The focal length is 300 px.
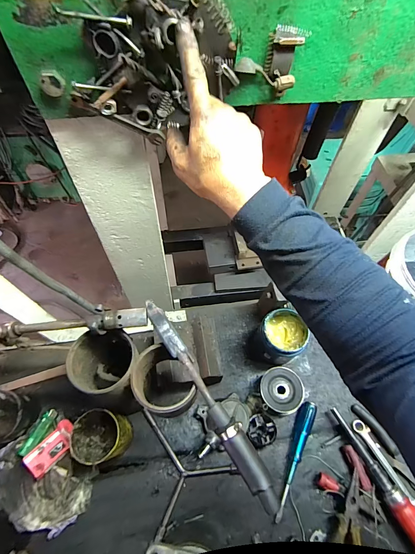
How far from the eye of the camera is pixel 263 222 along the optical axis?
11.90 inches

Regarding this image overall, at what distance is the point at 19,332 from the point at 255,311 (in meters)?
0.450

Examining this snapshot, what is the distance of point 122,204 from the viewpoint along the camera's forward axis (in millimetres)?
544

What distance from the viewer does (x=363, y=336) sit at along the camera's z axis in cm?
28.2

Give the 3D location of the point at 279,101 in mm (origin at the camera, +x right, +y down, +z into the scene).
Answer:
(97, -236, 400)

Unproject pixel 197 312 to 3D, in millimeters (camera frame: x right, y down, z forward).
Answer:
(-22, 80, 677)

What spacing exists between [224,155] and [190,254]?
1378mm

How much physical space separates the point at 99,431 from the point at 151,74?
1.828 ft

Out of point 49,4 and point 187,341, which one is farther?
point 187,341

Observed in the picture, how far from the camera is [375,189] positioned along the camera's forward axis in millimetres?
1330

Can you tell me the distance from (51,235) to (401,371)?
2.053 meters

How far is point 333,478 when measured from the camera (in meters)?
0.528

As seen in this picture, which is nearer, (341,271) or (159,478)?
(341,271)

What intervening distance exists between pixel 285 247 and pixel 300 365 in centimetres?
41.0

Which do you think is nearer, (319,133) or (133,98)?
(133,98)

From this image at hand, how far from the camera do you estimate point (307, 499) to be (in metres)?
0.519

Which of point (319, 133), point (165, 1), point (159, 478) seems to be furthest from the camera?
point (319, 133)

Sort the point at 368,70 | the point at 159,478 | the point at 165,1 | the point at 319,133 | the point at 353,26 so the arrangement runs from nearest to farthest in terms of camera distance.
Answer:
the point at 165,1, the point at 353,26, the point at 368,70, the point at 159,478, the point at 319,133

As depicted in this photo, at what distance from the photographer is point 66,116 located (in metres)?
0.381

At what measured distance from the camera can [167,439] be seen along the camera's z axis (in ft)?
1.813

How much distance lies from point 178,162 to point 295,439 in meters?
0.525

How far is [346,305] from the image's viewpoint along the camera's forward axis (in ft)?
0.939

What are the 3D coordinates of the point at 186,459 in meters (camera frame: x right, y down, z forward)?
(-0.039, 0.331, 0.541)
